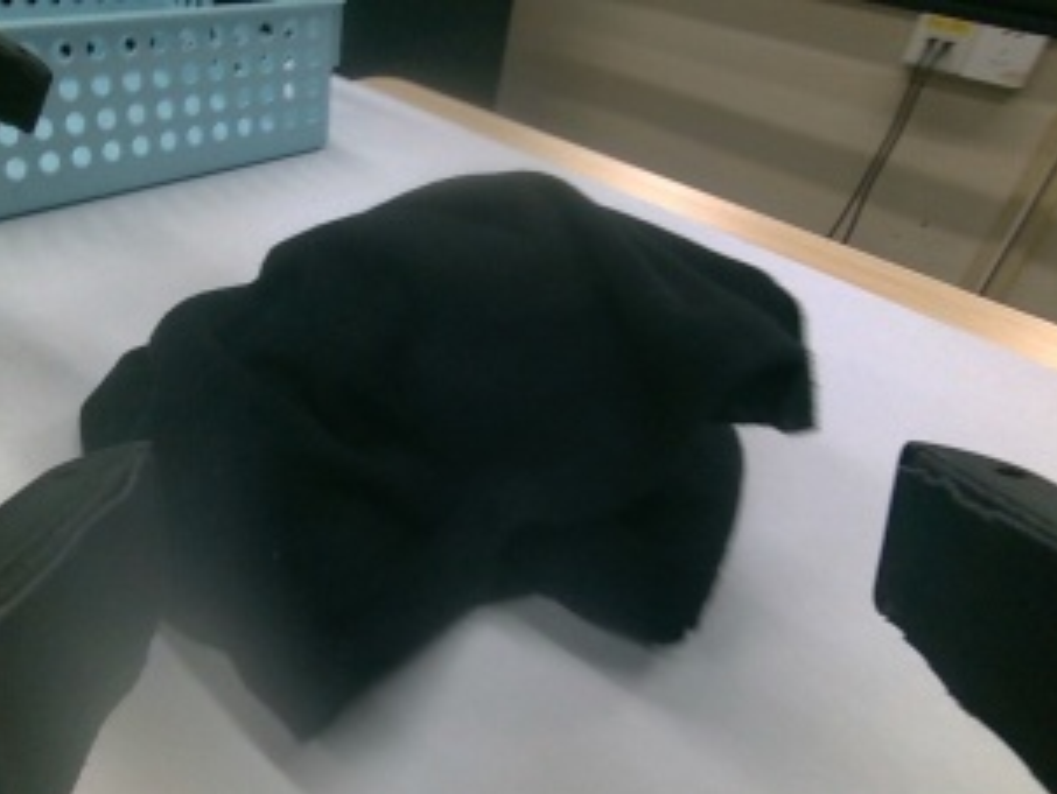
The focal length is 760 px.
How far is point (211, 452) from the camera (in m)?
0.189
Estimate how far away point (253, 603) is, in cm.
18.2
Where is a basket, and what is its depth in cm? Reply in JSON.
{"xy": [148, 89], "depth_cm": 36.2}
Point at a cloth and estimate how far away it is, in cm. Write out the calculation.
Location: (467, 383)
Edges: (395, 196), (499, 599)
Apparent size = sqrt((499 - 395)^2 + (599 - 196)^2) = 416 px
Real size: about 11.5 cm
Depth = focal length * real size / apparent size = 760 * 11.5 / 416 = 21.0 cm
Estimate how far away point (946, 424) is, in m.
0.292
